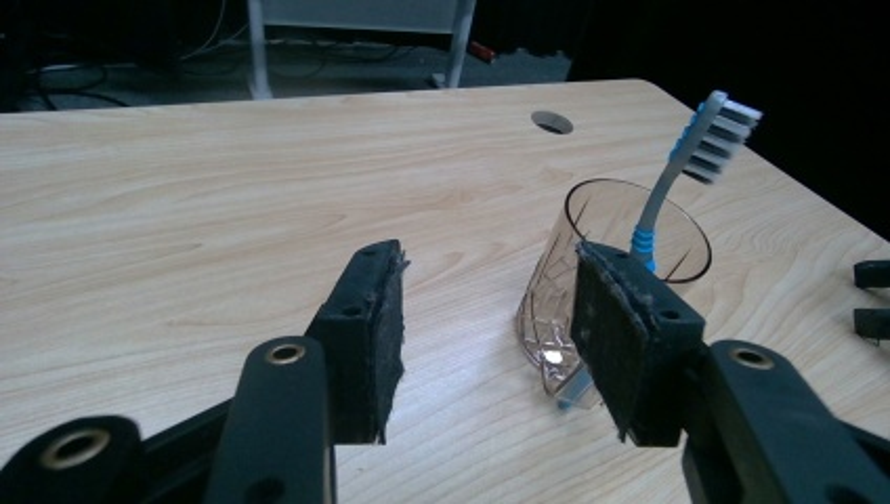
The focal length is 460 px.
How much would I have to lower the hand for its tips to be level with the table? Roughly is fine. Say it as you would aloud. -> Fifteen centimetres
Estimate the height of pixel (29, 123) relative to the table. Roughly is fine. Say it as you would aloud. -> Zero centimetres
